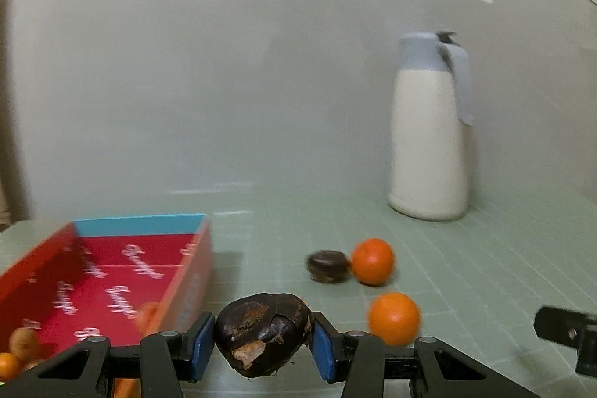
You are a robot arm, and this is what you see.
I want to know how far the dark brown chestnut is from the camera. 12.2 centimeters.
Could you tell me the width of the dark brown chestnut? 4.0 centimeters.
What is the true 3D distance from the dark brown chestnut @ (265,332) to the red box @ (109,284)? 24.2 centimeters.
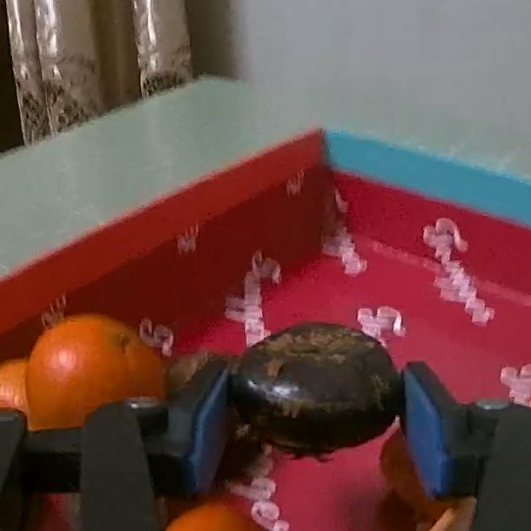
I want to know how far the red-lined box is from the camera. 27.9 centimeters.
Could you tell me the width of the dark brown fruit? 3.2 centimeters.
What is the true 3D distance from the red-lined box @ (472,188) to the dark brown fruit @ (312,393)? 18.5 centimeters.
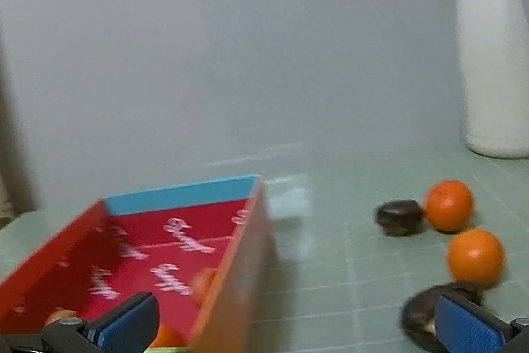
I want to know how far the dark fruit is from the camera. 32.6 centimeters.
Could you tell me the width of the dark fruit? 4.0 centimeters.
